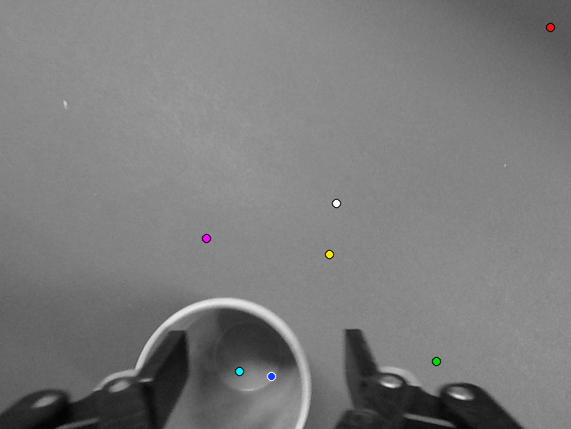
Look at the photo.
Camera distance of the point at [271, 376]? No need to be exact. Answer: Around 24 cm.
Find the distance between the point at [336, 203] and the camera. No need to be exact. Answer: Around 28 cm.
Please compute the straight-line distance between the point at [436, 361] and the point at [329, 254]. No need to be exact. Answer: Around 11 cm.
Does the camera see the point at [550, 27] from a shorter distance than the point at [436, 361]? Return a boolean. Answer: False
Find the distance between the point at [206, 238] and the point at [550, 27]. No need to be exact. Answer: Around 34 cm.
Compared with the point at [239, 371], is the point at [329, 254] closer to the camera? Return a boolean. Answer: False
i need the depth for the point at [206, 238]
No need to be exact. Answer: Around 28 cm.
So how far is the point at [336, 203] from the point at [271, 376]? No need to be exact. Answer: Around 13 cm.
